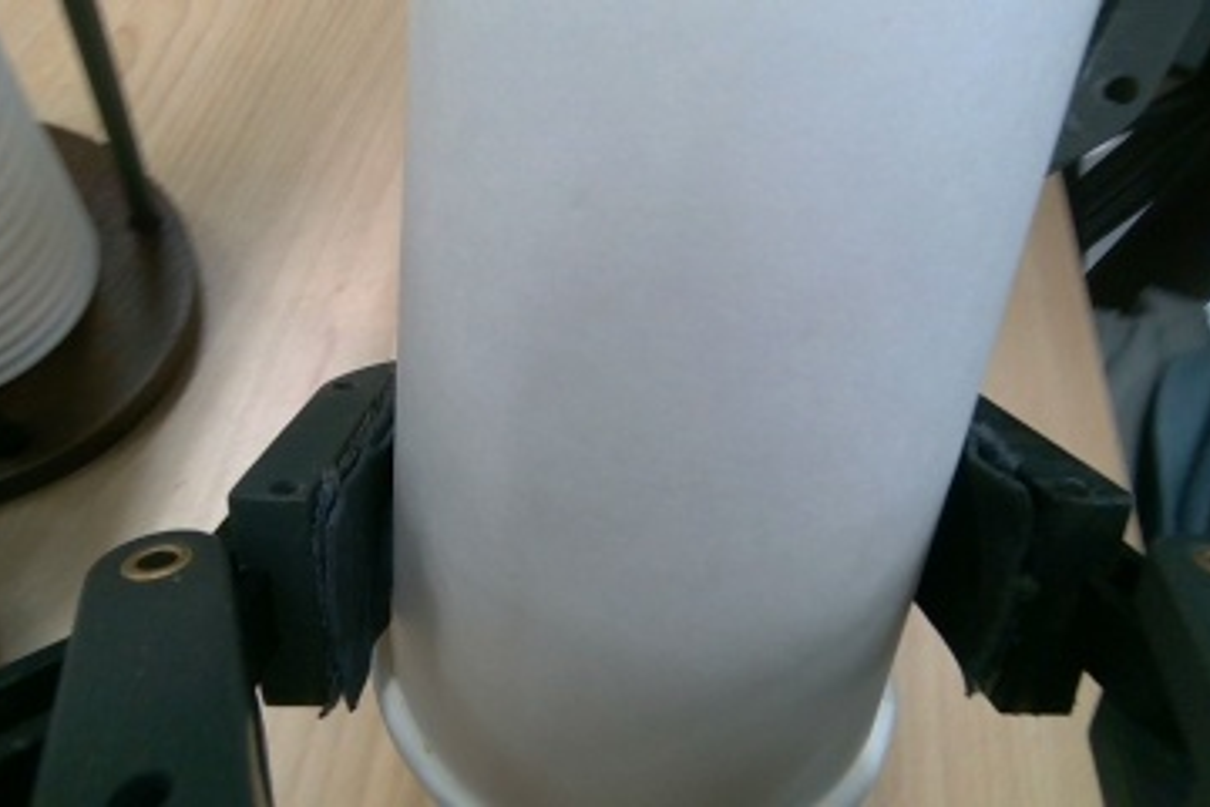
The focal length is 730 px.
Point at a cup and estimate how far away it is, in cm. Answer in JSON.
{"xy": [690, 374], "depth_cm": 5.5}
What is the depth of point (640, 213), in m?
0.052
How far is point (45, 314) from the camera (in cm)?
15.8
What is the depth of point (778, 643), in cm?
6.4
